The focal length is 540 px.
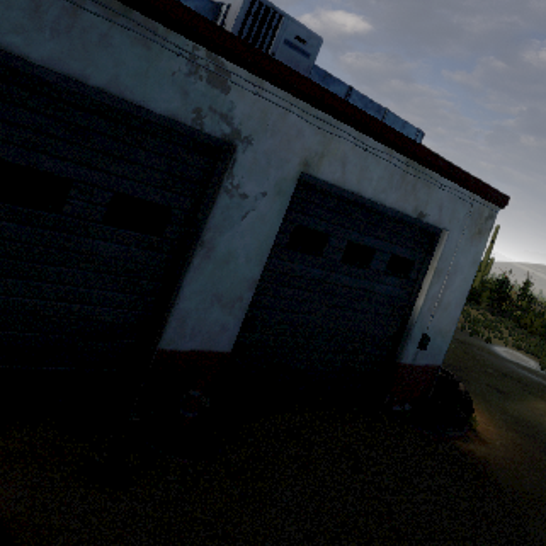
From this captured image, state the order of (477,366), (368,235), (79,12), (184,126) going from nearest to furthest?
1. (79,12)
2. (184,126)
3. (368,235)
4. (477,366)

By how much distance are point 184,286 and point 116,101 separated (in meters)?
2.15

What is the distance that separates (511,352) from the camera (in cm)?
2507

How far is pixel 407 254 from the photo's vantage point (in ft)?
29.1

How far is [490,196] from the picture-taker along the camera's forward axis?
9.35 m

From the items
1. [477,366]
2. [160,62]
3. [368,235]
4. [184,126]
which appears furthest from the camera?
[477,366]

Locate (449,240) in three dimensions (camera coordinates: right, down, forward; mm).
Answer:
(3082, -569, 9181)

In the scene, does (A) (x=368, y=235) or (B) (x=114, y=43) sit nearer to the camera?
(B) (x=114, y=43)

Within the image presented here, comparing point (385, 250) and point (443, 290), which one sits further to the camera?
point (443, 290)

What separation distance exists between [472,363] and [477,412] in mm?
6396

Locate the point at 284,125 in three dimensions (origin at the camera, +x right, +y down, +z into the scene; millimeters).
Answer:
(150, -1760, 6269)

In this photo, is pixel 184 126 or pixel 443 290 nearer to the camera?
pixel 184 126

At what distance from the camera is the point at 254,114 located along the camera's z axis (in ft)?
19.6

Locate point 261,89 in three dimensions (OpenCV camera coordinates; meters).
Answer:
(-0.13, -2.06, 5.90)

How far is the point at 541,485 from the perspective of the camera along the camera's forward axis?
941 cm

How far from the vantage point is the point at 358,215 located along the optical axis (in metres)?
7.82

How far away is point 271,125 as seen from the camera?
616 centimetres

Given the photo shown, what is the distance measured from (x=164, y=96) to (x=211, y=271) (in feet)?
6.85

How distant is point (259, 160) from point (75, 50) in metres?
2.29

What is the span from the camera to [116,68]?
195 inches

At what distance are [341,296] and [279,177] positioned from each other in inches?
96.5

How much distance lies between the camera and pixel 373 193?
7.60 m

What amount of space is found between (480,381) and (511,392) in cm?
123
